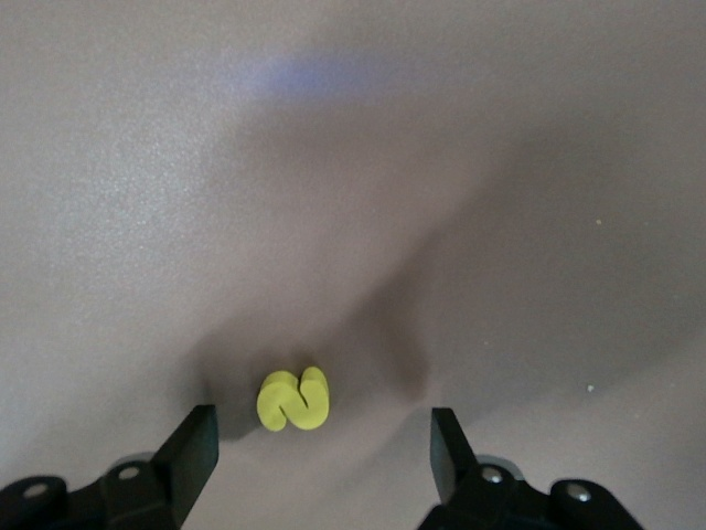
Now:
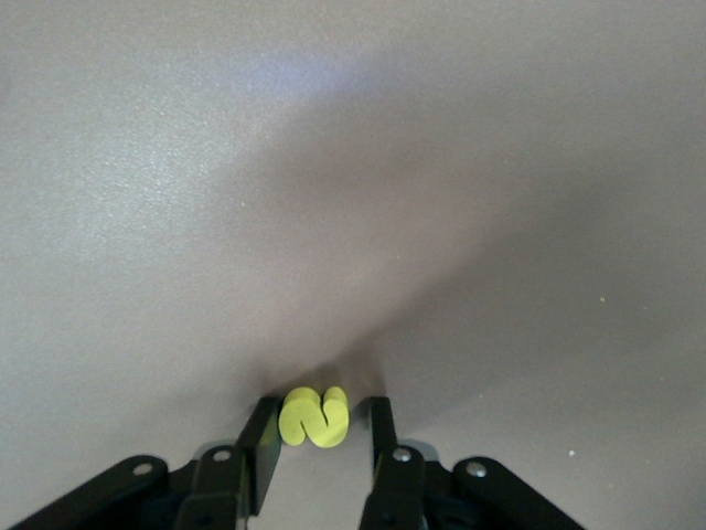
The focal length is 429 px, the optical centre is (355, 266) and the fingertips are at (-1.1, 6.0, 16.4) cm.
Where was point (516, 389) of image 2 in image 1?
[522, 330]
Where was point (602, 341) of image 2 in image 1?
[606, 267]
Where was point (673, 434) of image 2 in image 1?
[696, 353]
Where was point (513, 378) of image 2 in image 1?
[517, 320]
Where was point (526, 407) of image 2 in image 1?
[536, 348]
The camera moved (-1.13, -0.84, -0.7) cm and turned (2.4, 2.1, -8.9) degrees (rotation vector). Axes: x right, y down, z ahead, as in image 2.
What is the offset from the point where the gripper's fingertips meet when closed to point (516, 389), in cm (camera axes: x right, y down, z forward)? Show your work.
Same point in image 1: (522, 330)
Lens distortion: small
With the camera's turn undone = (522, 330) rotated by (-2.4, -2.1, 8.9) degrees = (492, 371)
Disparity in x = 492 - 516 = -24 px
Pixels from centre = 492 - 355 = 137 px
Depth = (focal length · move right - pixels from centre · move ahead) / disparity = (429 · (-1.13) - 137 · (-0.7)) / (-24) = (-484.77 - (-95.9)) / (-24) = -388.87 / (-24) = 16.2 cm
Right of the camera = (x - centre x) · depth / focal length = (516 - 355) · 16.2 / 429 = 6.1 cm
Down from the camera = (y - centre y) · depth / focal length = (389 - 266) · 16.2 / 429 = 4.6 cm
From the fingertips = (right, down, depth) - fingertips = (6.1, 4.6, 16.2) - (-1.1, 6.0, 16.4) = (7.2, -1.4, -0.2) cm
Between the fingers? no
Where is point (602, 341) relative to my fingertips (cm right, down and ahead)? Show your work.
Same point in image 1: (606, 267)
Lens distortion: small
With the camera's turn undone = (606, 267) rotated by (-2.4, -2.1, 8.9) degrees = (582, 322)
Disparity in x = 582 - 602 = -20 px
Pixels from centre = 582 - 355 = 227 px
Depth = (focal length · move right - pixels from centre · move ahead) / disparity = (429 · (-1.13) - 227 · (-0.7)) / (-20) = (-484.77 - (-158.9)) / (-20) = -325.87 / (-20) = 16.3 cm
Right of the camera = (x - centre x) · depth / focal length = (602 - 355) · 16.3 / 429 = 9.4 cm
Down from the camera = (y - centre y) · depth / focal length = (341 - 266) · 16.3 / 429 = 2.8 cm
From the fingertips = (right, down, depth) - fingertips = (9.4, 2.8, 16.3) - (-1.1, 6.0, 16.4) = (10.5, -3.2, -0.1) cm
Between the fingers? no
